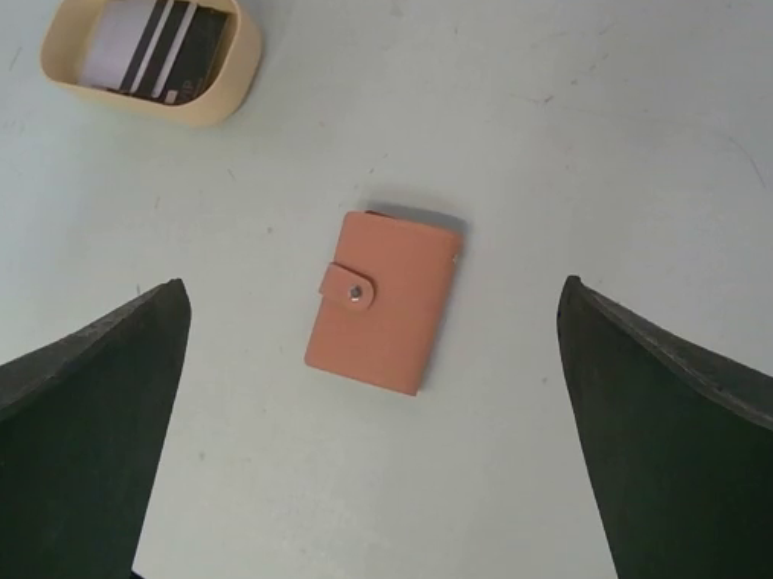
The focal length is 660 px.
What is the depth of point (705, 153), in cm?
39.3
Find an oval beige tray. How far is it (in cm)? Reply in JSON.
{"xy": [69, 35], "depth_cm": 55.5}
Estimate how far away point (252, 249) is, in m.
0.476
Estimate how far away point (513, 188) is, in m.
0.426
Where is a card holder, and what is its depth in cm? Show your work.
Position in the image: (388, 279)
Edge pixels: (359, 379), (403, 219)
Apparent span = sqrt((403 - 359)**2 + (379 - 219)**2) = 166 px
True span ~ 10.4 cm
Distance = focal length * true span / apparent span = 660 * 10.4 / 166 = 41.3 cm
